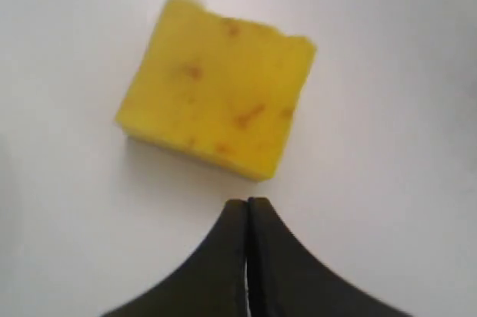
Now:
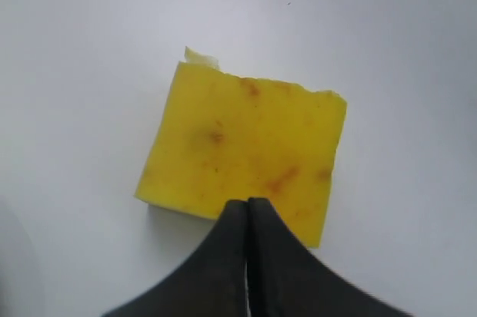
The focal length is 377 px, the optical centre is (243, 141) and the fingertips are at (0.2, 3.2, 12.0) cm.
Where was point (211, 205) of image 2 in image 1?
[185, 134]
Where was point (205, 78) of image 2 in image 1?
[190, 15]
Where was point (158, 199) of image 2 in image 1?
[136, 125]
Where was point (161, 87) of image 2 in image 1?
[142, 26]
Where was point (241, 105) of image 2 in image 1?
[220, 44]
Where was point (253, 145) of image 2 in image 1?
[228, 82]
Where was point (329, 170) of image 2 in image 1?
[292, 109]
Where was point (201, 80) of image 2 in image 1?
[186, 17]
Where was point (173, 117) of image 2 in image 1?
[155, 51]
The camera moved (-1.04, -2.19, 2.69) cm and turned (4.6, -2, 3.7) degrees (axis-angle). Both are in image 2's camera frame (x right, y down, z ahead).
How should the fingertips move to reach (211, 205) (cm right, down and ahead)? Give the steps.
Match in image 1: (185, 134)
Lens distortion: small
With the camera's turn undone = (185, 134) rotated by (-4.6, 2, -3.7) degrees = (199, 168)
Parallax in y = 168 - 205 = -37 px
Pixels from centre = 168 - 141 = 27 px
Depth = (focal length × move down - pixels from centre × move ahead) / parallax = (377 × (-2.19) - 27 × 2.69) / (-37) = (-825.63 - 72.63) / (-37) = -898.26 / (-37) = 24.3 cm
Right of the camera = (x - centre x) × depth / focal length = (211 - 243) × 24.3 / 377 = -2.1 cm
Down from the camera = (y - centre y) × depth / focal length = (205 - 141) × 24.3 / 377 = 4.1 cm
From the fingertips = (right, down, depth) - fingertips = (-2.1, 4.1, 24.3) - (0.2, 3.2, 12.0) = (-2.3, 0.9, 12.3) cm
Is that point where the fingertips would close? no
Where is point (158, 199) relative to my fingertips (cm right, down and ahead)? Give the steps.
Match in image 1: (136, 125)
Lens distortion: small
With the camera's turn undone = (136, 125) rotated by (-4.6, 2, -3.7) degrees = (150, 162)
Parallax in y = 162 - 199 = -37 px
Pixels from centre = 162 - 141 = 21 px
Depth = (focal length × move down - pixels from centre × move ahead) / parallax = (377 × (-2.19) - 21 × 2.69) / (-37) = (-825.63 - 56.49) / (-37) = -882.12 / (-37) = 23.8 cm
Right of the camera = (x - centre x) × depth / focal length = (158 - 243) × 23.8 / 377 = -5.4 cm
Down from the camera = (y - centre y) × depth / focal length = (199 - 141) × 23.8 / 377 = 3.7 cm
From the fingertips = (right, down, depth) - fingertips = (-5.4, 3.7, 23.8) - (0.2, 3.2, 12.0) = (-5.6, 0.5, 11.8) cm
Is that point where the fingertips would close? no
